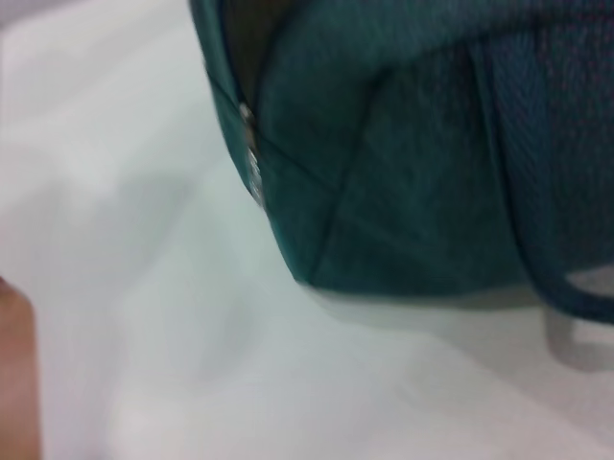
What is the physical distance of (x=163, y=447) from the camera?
269mm

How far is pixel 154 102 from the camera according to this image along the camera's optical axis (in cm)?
46.9

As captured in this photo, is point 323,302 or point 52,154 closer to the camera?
point 323,302

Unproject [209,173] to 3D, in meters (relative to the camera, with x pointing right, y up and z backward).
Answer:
(-0.070, 0.040, -0.393)

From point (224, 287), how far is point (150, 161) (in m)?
0.139

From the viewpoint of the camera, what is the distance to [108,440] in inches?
10.85

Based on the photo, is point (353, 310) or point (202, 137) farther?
point (202, 137)

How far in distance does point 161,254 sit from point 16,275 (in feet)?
0.306

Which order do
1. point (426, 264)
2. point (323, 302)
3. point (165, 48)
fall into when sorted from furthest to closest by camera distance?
1. point (165, 48)
2. point (323, 302)
3. point (426, 264)

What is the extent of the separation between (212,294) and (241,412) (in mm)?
74

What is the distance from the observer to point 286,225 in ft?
0.879

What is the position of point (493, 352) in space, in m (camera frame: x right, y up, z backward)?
(0.083, -0.055, -0.269)

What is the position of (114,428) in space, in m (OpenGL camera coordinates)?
(-0.094, -0.094, -0.279)

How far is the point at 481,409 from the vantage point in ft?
0.828

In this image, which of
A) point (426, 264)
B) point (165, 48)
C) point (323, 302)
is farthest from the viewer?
point (165, 48)

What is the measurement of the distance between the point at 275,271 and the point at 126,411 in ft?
0.340

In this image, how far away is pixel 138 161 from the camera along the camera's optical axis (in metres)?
0.418

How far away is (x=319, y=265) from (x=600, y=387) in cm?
13.2

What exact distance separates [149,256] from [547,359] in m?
0.227

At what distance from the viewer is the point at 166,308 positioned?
0.322m

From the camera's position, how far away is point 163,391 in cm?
28.7

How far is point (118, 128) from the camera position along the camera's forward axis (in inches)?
17.81

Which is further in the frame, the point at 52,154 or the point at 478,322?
the point at 52,154
